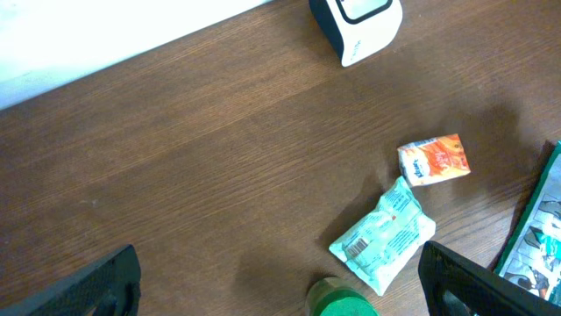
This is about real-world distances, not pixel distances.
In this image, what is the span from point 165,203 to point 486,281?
364 mm

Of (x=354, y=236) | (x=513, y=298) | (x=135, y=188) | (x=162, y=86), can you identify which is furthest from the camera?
(x=162, y=86)

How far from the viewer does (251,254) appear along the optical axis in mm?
361

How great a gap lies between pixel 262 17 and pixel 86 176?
0.332m

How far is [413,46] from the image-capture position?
419 mm

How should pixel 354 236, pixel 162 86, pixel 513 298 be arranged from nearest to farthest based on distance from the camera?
1. pixel 513 298
2. pixel 354 236
3. pixel 162 86

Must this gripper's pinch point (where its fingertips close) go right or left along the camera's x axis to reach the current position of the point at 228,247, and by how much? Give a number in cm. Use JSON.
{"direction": "left", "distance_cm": 6.7}

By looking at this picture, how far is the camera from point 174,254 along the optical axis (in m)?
0.359

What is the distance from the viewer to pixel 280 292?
0.354m

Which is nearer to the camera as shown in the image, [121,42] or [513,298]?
[513,298]

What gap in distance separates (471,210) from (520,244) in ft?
0.218

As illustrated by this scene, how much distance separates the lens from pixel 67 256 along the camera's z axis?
13.98 inches

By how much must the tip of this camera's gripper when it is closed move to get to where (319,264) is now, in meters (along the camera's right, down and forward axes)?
(0.049, 0.100, 0.265)

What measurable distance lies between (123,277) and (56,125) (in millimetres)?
405

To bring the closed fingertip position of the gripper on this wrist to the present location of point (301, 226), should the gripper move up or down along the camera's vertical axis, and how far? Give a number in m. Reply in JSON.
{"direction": "down", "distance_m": 0.054}

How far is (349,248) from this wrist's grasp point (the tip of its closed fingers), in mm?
277

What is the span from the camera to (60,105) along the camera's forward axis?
0.391 metres

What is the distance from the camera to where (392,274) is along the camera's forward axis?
336 millimetres

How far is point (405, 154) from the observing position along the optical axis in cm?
37.0

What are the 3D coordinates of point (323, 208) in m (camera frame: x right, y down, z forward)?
(0.055, 0.064, 0.373)

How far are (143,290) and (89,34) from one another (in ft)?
1.059

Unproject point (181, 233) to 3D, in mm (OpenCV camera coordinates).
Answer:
(-128, 95, 364)

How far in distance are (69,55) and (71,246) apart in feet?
0.799

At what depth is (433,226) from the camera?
1.088 ft

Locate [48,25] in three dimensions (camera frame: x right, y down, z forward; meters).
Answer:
(-0.261, -0.149, 0.316)

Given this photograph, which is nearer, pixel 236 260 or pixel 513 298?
pixel 513 298

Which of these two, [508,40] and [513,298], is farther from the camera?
[508,40]
